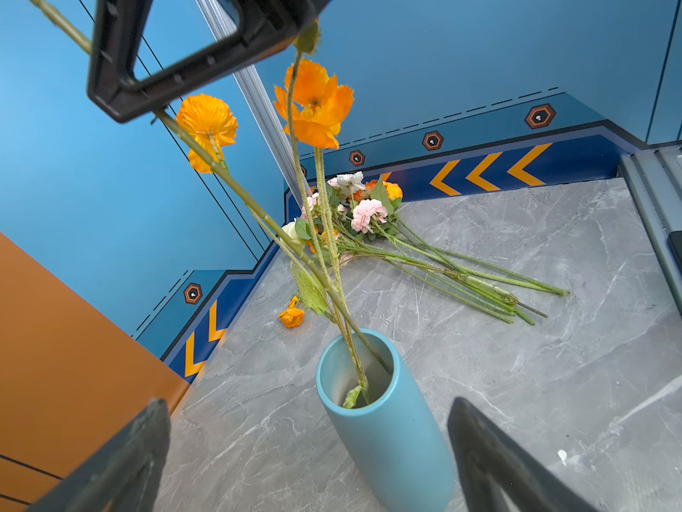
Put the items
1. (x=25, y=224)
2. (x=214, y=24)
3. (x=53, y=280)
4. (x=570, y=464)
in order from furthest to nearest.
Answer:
(x=214, y=24) → (x=53, y=280) → (x=25, y=224) → (x=570, y=464)

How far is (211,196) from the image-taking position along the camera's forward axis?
0.654m

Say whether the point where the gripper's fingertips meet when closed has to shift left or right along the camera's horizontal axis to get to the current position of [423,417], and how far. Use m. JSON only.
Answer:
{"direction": "right", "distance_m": 0.080}

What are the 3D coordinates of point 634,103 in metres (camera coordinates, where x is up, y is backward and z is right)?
(0.246, -0.550, 0.497)

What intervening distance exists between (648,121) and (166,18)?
929 mm

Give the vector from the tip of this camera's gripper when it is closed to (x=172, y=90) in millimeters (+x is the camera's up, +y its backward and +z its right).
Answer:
(109, -9, -54)

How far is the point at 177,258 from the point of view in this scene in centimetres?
57.9

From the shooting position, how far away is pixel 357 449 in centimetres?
23.9

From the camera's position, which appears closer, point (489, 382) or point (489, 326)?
point (489, 382)

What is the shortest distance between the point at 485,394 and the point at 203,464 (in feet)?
1.434

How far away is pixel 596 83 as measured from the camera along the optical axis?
0.546m

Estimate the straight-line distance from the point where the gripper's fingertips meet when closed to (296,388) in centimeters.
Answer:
43.3

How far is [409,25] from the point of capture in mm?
567

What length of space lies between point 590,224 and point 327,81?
53.6cm

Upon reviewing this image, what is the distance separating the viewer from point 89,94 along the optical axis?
99mm

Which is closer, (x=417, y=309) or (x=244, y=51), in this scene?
(x=244, y=51)

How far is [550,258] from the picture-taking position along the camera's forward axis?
50.4 centimetres

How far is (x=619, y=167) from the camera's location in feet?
1.994

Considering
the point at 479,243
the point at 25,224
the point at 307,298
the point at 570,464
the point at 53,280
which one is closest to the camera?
the point at 307,298

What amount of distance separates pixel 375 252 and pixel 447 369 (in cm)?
24.6

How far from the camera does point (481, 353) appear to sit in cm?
43.3

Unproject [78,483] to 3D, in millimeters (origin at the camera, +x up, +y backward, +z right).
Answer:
(-46, -56, -57)

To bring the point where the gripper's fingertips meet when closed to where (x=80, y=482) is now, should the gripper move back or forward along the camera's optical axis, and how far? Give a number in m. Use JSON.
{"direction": "back", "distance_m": 0.038}

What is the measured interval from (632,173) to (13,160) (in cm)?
100.5

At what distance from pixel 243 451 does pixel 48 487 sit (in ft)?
0.987

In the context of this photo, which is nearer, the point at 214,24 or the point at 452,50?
the point at 452,50

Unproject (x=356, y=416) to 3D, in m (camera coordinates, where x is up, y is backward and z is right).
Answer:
(-0.107, -0.209, 0.010)
